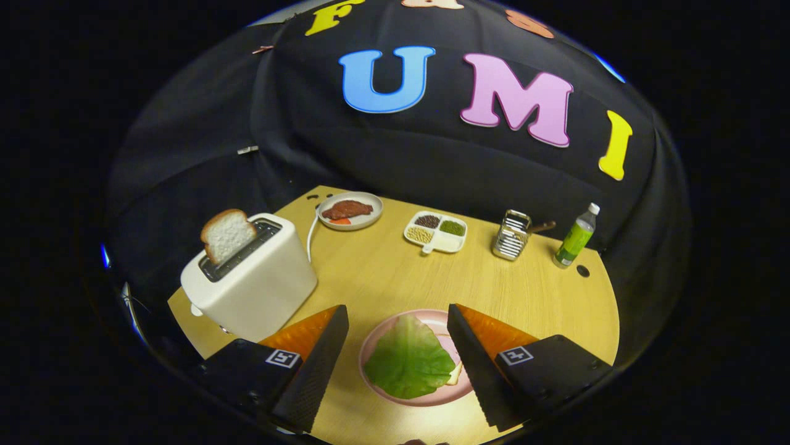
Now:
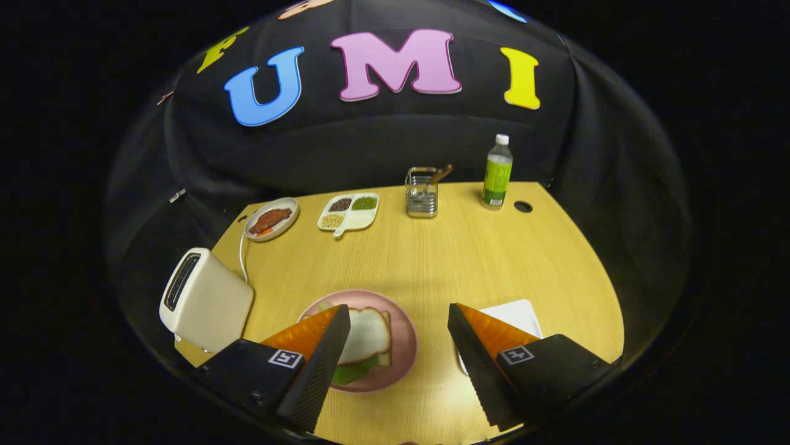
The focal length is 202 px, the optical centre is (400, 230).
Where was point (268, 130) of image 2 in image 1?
[374, 121]
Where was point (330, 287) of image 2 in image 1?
[409, 301]
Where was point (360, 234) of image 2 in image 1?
[446, 257]
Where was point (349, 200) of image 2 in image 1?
[437, 219]
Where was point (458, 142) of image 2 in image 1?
[547, 193]
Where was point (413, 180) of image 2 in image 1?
[506, 221]
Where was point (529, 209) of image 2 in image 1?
[587, 274]
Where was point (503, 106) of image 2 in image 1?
[594, 170]
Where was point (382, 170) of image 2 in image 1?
[473, 198]
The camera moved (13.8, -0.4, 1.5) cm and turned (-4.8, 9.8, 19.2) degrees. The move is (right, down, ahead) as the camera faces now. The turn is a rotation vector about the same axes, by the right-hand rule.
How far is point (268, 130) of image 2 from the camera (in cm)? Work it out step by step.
Match in image 1: (374, 121)
Lens distortion: too large to triangulate
Depth: about 50.8 cm
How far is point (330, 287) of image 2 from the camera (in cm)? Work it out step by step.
Match in image 1: (409, 301)
Lens distortion: too large to triangulate
Depth: about 36.8 cm
